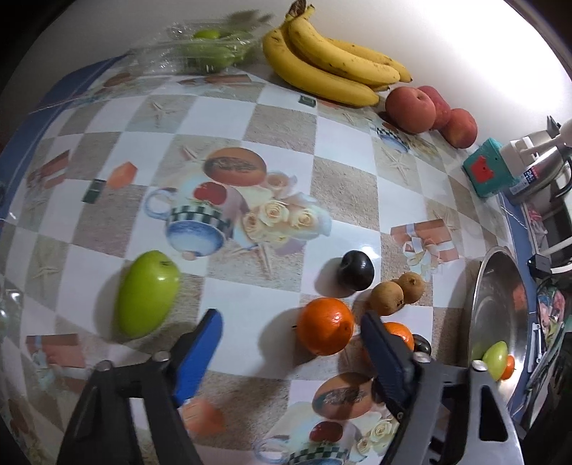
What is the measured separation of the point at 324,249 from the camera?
0.164 meters

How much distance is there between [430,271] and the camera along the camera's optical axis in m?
0.180

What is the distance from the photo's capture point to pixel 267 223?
162mm

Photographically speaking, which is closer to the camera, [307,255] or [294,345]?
[294,345]

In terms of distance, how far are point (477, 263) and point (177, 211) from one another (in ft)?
1.105

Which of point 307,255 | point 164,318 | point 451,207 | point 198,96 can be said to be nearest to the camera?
point 164,318

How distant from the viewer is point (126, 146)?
162 millimetres

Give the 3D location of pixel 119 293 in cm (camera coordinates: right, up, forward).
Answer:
(-9.5, -3.2, 9.5)

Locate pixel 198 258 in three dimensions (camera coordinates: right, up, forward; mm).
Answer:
(-61, -17, 142)

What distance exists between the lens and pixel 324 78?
0.713 feet

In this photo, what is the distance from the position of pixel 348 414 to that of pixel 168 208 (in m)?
0.209

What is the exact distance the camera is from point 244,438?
0.098 metres

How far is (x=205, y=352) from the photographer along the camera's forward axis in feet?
0.262

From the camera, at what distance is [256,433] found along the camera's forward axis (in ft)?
0.333

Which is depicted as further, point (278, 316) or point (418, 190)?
point (418, 190)

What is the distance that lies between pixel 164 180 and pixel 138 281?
9.3 cm

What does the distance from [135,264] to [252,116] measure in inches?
6.83

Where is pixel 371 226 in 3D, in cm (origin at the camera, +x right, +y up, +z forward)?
(7.4, 0.6, 18.1)

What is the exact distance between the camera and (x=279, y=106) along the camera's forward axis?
0.704ft

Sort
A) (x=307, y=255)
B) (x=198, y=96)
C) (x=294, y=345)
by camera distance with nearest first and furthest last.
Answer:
(x=294, y=345) → (x=307, y=255) → (x=198, y=96)

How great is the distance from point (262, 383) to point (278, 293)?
64mm

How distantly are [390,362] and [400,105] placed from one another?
0.966 feet

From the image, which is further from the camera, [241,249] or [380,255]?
[380,255]
